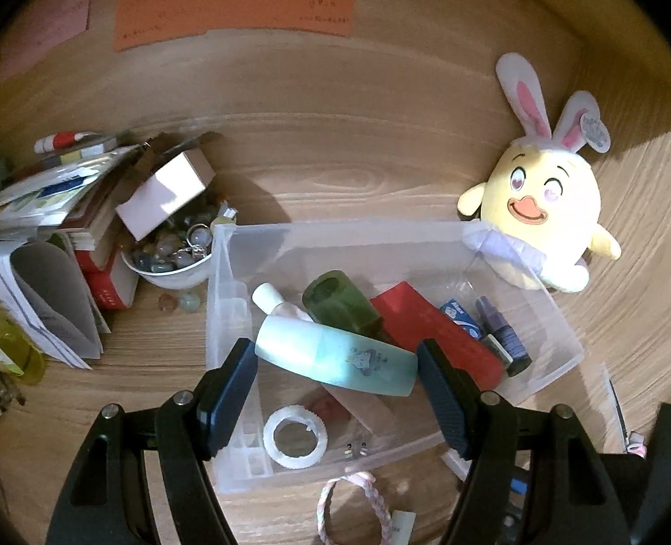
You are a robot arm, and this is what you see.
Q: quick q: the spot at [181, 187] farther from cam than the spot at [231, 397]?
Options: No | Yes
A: Yes
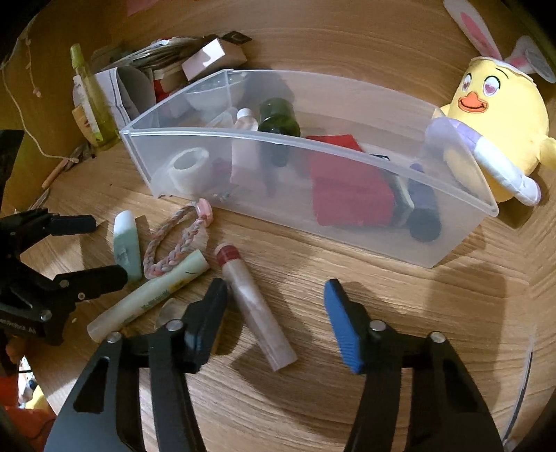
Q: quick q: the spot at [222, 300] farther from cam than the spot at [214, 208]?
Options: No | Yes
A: No
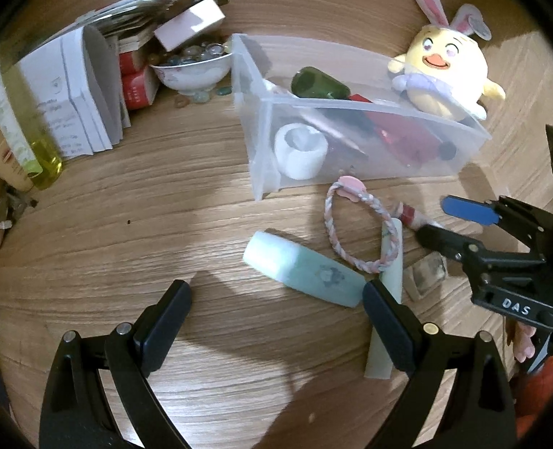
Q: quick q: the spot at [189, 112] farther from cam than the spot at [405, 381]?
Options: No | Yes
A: Yes
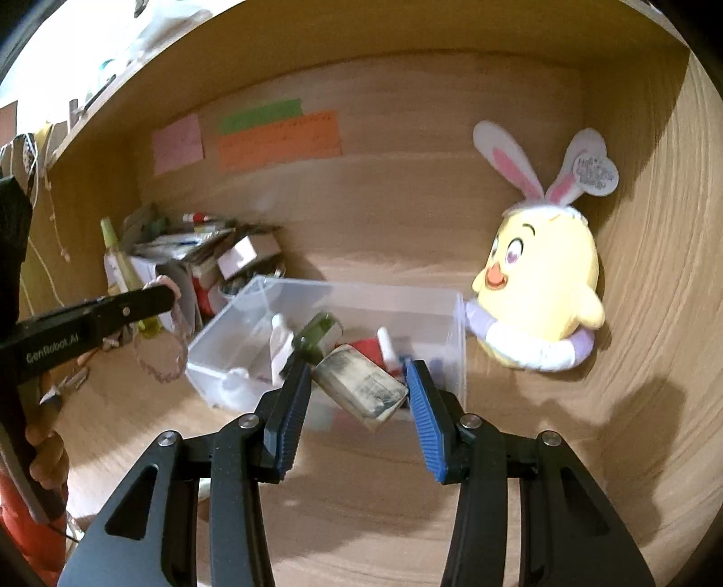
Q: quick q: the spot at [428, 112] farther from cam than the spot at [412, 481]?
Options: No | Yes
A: Yes
